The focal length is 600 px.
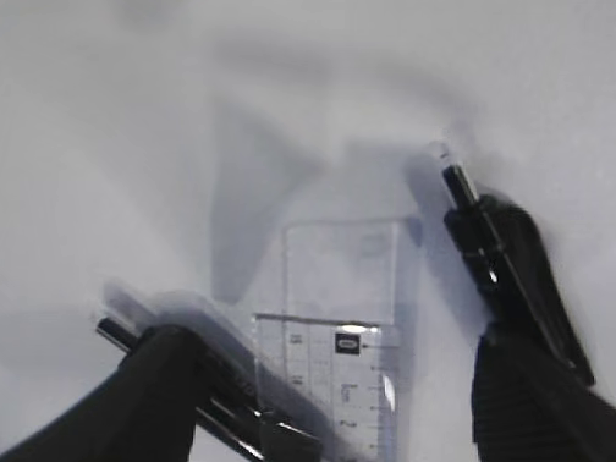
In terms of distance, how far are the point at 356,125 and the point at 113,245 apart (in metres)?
0.06

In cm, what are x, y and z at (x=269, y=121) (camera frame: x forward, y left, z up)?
(12.4, 0.8, 2.3)

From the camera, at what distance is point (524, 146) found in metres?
0.12

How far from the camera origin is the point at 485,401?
0.359 feet

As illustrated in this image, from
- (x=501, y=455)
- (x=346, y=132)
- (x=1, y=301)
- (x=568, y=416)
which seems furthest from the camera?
(x=1, y=301)

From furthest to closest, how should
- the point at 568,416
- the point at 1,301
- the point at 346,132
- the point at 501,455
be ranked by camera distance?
the point at 1,301 → the point at 346,132 → the point at 501,455 → the point at 568,416

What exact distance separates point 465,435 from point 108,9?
0.12m

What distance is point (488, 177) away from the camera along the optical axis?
0.400ft

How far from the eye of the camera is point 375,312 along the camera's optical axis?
0.14m

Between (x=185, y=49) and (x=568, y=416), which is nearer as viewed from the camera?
(x=568, y=416)

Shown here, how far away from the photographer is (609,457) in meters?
0.07

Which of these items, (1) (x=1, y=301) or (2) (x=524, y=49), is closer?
(2) (x=524, y=49)

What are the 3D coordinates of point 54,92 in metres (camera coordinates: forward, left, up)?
(0.129, 0.053, 0.029)

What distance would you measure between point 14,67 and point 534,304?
0.387 feet

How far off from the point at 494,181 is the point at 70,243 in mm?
95

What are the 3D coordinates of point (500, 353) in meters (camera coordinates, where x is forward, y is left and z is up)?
(0.101, -0.033, -0.021)

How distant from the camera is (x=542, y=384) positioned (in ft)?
0.30

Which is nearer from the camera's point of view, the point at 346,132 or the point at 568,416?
the point at 568,416

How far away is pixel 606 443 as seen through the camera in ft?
0.25

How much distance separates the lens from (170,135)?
12.8cm

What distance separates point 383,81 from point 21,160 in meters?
0.08

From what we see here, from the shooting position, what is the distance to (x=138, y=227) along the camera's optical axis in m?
0.14
